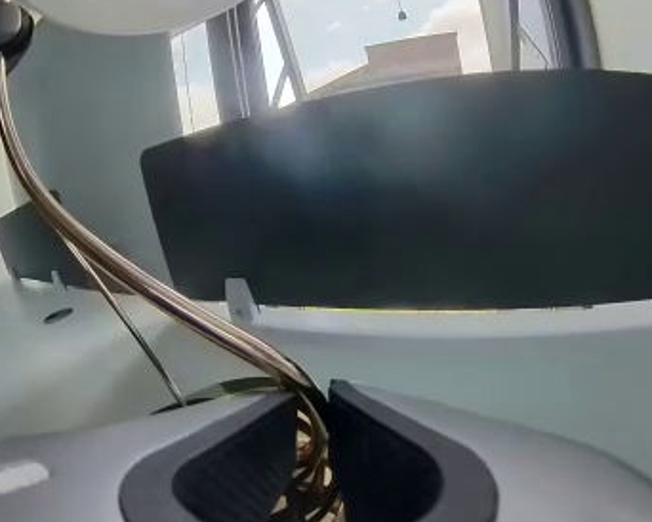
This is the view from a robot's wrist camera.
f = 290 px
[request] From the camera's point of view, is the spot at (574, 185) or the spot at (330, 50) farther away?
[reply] the spot at (330, 50)
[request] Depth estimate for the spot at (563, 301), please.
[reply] about 25.0cm
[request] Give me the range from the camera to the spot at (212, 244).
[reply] about 37.2cm
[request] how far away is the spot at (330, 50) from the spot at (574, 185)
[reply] about 62.7cm
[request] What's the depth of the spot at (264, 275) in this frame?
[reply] about 36.1cm
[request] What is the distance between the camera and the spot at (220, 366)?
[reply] about 29.4cm
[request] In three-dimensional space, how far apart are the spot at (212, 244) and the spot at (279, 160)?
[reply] about 15.4cm
